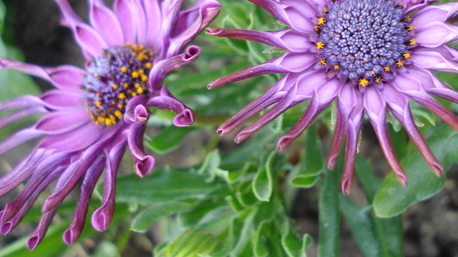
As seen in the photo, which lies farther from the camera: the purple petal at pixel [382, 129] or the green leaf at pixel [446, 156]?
The green leaf is farther.
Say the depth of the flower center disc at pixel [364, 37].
It's 124 mm away.
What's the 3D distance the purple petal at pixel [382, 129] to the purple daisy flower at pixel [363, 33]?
My estimate is 19 mm.
